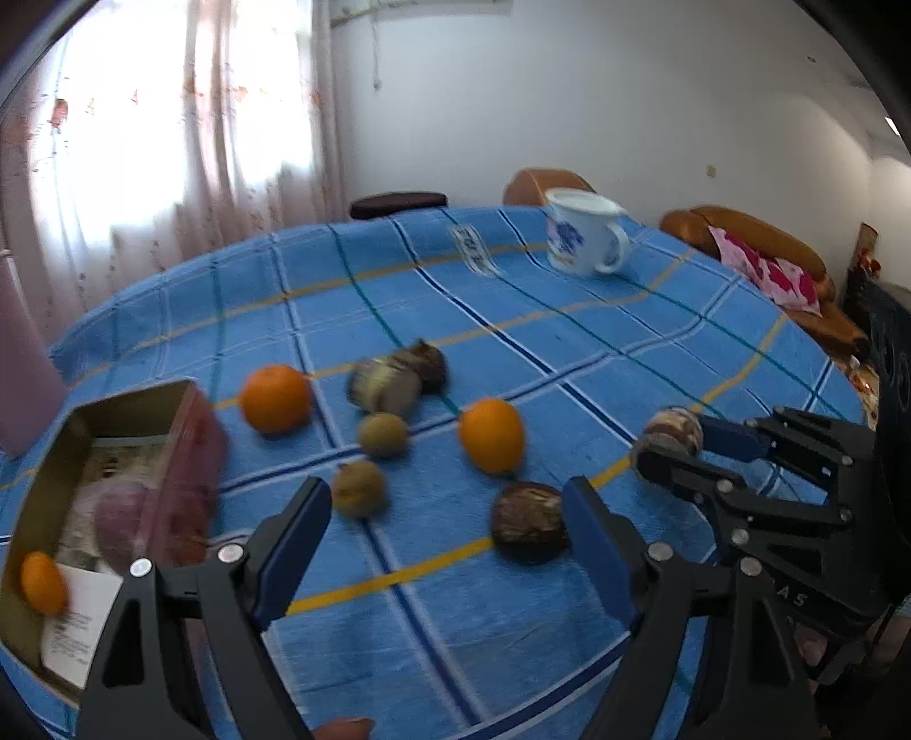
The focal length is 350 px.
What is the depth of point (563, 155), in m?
1.917
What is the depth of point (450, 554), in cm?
14.3
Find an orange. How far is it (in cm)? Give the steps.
Pixel: (491, 432)
Endpoints: (491, 398), (491, 474)
Apparent size = 474 − 398 = 76 px
True size ≈ 3.9 cm
Distance = focal length × true size / apparent size = 350 × 3.9 / 76 = 18.0 cm
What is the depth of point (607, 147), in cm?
181.6
